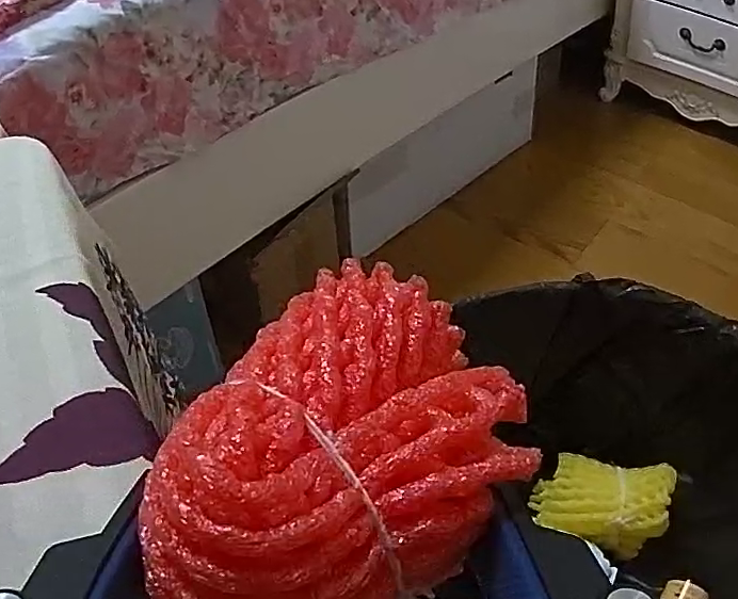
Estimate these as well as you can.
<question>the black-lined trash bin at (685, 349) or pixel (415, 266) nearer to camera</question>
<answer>the black-lined trash bin at (685, 349)</answer>
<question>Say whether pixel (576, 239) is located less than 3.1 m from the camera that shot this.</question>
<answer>yes</answer>
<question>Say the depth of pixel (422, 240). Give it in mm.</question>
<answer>1242 mm</answer>
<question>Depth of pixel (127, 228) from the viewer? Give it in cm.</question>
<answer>68.4 cm</answer>
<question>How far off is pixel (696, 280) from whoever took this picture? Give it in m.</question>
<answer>1.143 m</answer>
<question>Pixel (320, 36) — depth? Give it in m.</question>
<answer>0.789 m</answer>
